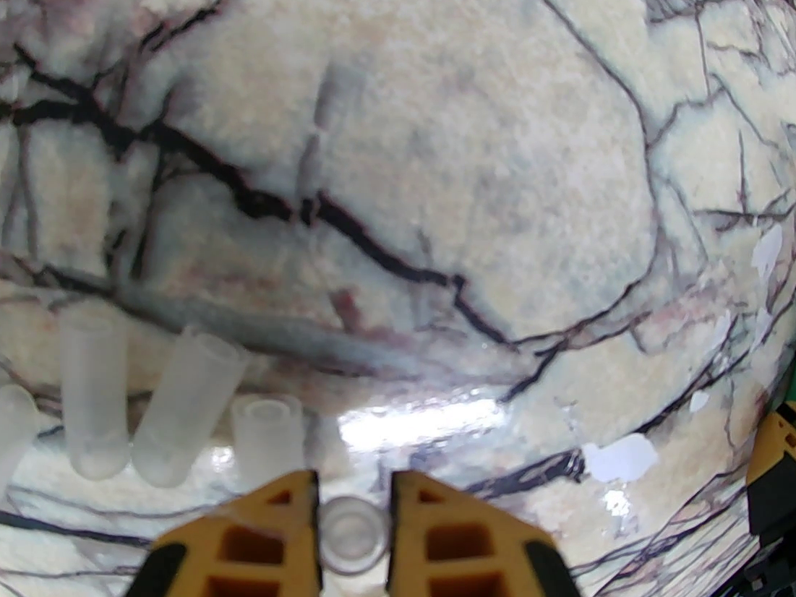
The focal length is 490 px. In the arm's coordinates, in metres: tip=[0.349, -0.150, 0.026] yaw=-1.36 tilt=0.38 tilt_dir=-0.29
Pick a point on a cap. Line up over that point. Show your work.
Cap: at (352, 526)
Spot straight below the gripper: (313, 435)
Gap right in the picture ≈ 0.000 m
Gap up in the picture ≈ 0.002 m
Picture right, in the arm's axes = (cos(yaw), sin(yaw)) = (cos(-1.36), sin(-1.36)) = (0.209, -0.978)
Picture up, in the arm's axes = (-sin(yaw), cos(yaw)) = (0.978, 0.209)
Move = gap right × picture right + gap up × picture up = 0.000 × (0.209, -0.978) + 0.002 × (0.978, 0.209) = (0.002, 0.000) m
New position = tip + move = (0.349, -0.150) + (0.002, 0.000) = (0.351, -0.150) m
Length of the move = √(0.002² + 0.000²) = 0.002 m
Lined up to begin with (within 0.02 m)? 0.002 < 0.02, so yes
